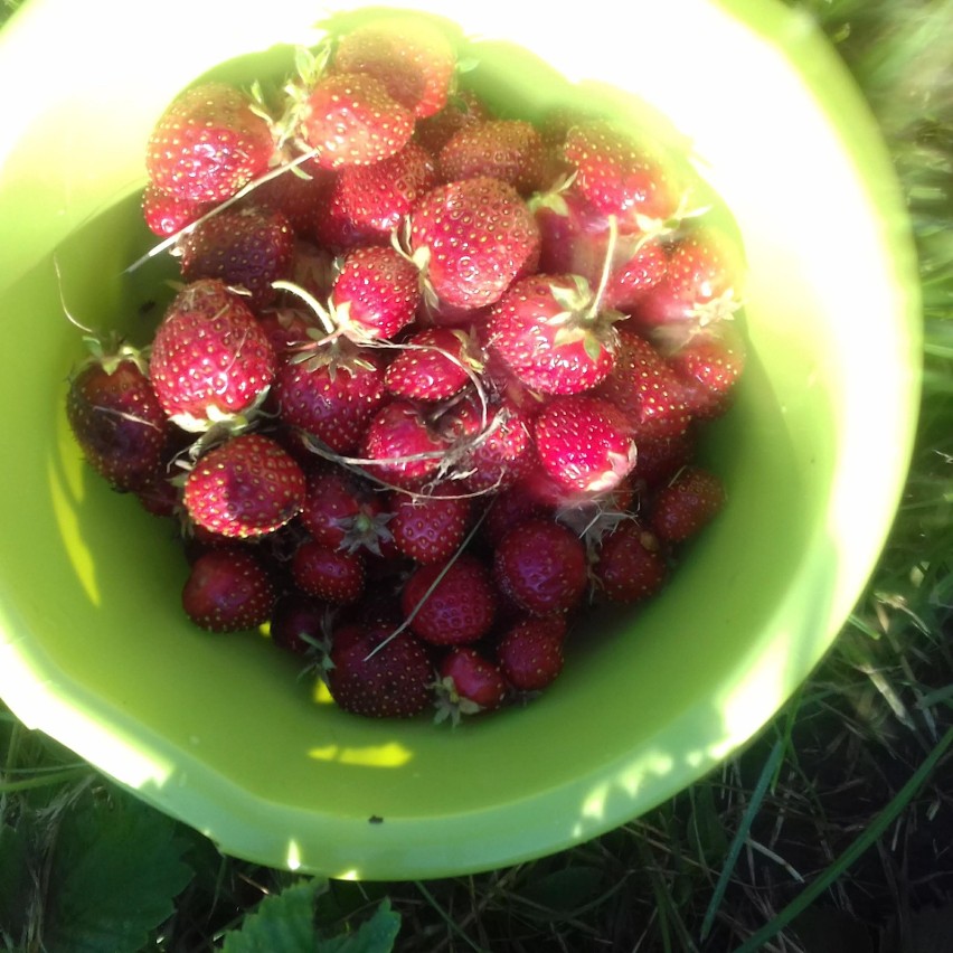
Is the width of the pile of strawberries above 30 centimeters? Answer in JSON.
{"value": false}

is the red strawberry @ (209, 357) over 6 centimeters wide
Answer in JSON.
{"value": false}

